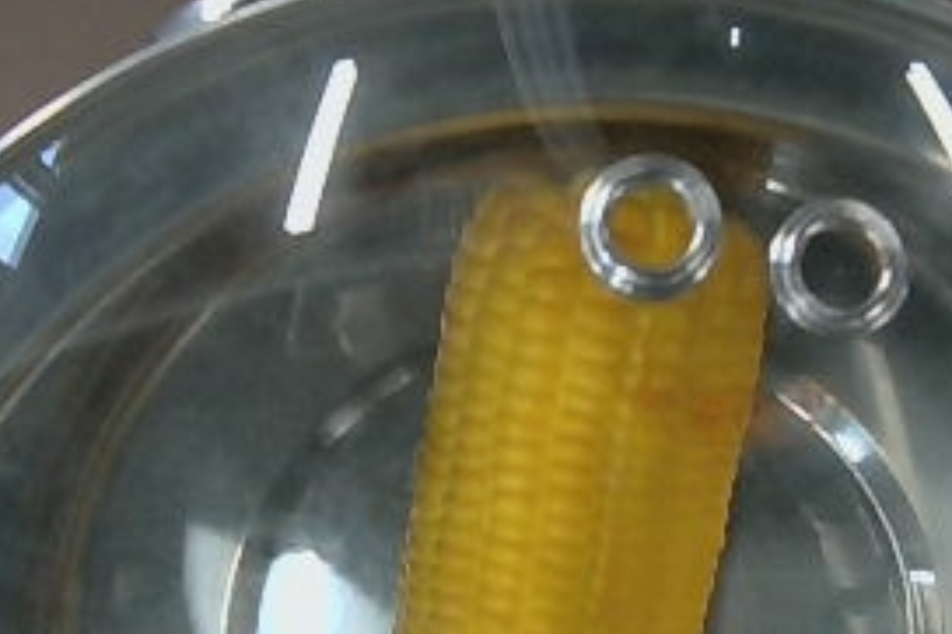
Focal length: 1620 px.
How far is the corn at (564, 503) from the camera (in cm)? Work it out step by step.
True span ≈ 4.9 cm
Opposite edges: (416, 479), (724, 529)
Span in pixels = √((724 − 416)² + (529 − 479)²) = 312 px
Distance from the camera = focal length × true span / span in pixels = 1620 × 4.9 / 312 = 25.4 cm
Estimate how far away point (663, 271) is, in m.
0.224
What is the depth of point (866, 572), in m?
0.300
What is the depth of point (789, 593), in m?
0.302
